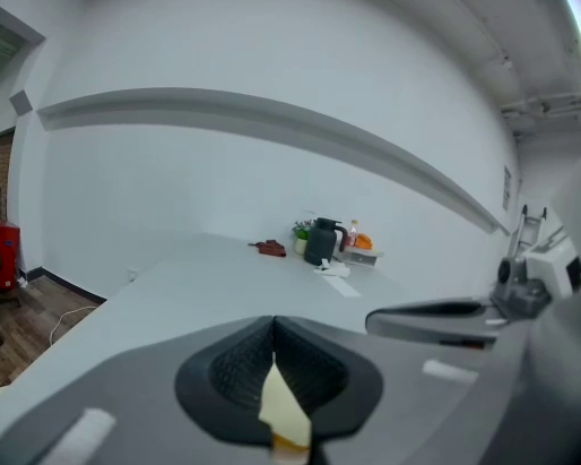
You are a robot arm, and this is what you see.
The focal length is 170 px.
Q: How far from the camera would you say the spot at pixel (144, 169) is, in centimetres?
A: Around 70.9 cm.
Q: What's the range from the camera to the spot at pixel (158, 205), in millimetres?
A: Around 770 mm.
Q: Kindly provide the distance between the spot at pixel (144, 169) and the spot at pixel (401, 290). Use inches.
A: Around 56.1 in.
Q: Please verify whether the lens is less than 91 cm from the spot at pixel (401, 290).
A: Yes.
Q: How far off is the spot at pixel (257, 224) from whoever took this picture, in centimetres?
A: Around 91.4 cm.
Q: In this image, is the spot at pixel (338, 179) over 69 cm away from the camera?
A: Yes.
